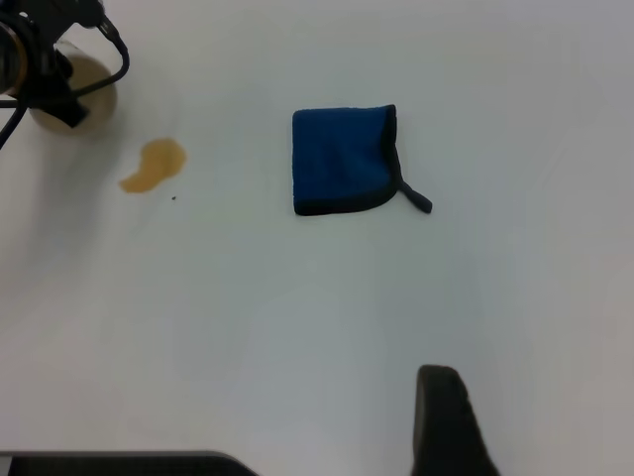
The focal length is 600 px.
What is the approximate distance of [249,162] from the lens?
61.4cm

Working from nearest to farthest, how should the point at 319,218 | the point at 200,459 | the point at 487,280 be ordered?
the point at 200,459 < the point at 487,280 < the point at 319,218

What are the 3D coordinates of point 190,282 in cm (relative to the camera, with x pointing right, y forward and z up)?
(-10.9, 54.5, -3.5)

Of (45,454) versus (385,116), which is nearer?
(45,454)

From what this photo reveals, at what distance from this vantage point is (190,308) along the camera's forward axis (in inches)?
20.94

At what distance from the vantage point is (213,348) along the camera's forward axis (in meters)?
0.51

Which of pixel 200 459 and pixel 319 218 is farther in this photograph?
pixel 319 218

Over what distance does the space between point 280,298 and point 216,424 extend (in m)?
0.12

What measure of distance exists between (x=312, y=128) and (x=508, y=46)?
0.25 metres

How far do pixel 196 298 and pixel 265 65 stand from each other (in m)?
0.30

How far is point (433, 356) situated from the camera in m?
0.49

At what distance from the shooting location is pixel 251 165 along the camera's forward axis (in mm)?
612

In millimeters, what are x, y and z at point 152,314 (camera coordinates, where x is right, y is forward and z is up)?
(-140, 531, -63)

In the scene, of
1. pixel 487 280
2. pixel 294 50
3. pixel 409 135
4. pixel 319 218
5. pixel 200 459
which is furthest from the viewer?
pixel 294 50

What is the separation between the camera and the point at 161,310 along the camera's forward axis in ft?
1.75

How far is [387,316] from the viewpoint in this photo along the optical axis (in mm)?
516

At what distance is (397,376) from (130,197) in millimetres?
313

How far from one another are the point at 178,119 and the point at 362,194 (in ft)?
0.73

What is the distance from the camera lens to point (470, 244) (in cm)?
54.7

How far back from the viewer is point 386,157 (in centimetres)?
59.5

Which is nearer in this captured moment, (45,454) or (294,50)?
(45,454)

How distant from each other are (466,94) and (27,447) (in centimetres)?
52.7

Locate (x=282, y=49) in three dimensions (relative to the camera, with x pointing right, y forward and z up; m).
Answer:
(-0.033, 0.697, 0.224)
